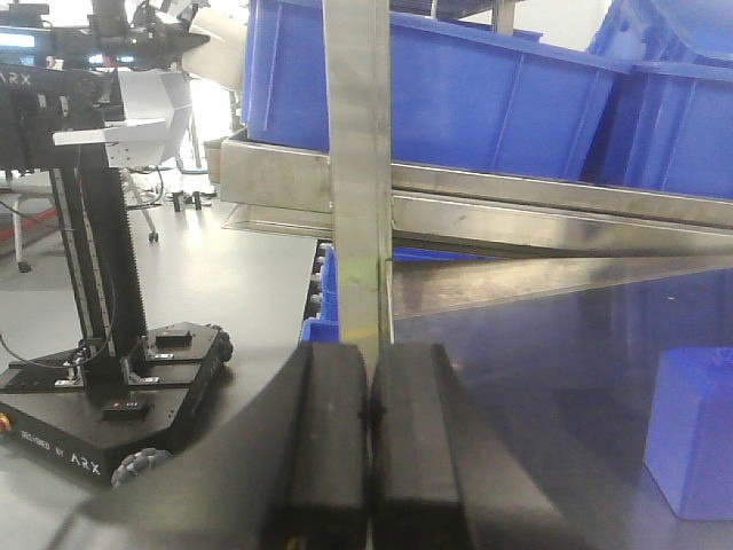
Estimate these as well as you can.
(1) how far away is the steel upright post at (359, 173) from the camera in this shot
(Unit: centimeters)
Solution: 56
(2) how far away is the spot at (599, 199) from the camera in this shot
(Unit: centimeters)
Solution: 65
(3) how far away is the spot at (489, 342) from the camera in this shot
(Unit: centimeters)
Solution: 43
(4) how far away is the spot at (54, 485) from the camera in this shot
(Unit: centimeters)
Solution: 137
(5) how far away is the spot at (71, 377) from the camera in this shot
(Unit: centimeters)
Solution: 151
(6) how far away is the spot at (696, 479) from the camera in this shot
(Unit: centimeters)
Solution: 26
